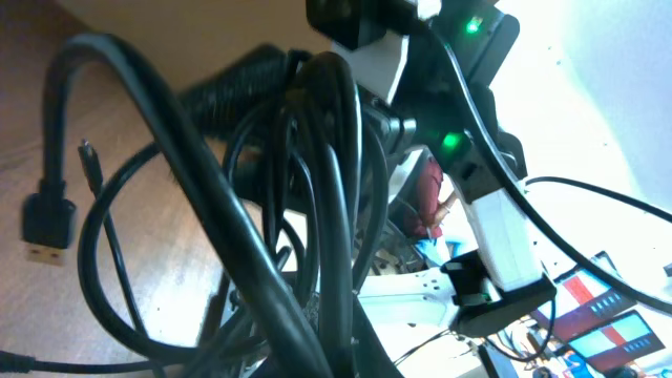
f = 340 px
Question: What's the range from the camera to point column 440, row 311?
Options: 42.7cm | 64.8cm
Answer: 42.7cm

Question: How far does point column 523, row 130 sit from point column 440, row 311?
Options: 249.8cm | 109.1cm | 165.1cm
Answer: 249.8cm

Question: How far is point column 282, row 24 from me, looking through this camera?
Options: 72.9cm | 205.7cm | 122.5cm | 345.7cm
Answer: 72.9cm

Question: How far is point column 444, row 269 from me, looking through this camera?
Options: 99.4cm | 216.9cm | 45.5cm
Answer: 45.5cm

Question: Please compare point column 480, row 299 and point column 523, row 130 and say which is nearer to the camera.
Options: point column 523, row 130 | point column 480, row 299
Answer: point column 480, row 299

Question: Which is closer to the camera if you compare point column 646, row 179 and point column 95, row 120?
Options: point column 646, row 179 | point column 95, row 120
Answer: point column 95, row 120

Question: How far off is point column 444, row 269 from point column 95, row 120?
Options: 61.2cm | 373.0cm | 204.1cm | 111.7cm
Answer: 61.2cm

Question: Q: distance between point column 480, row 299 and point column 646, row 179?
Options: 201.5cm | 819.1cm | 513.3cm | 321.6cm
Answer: 321.6cm

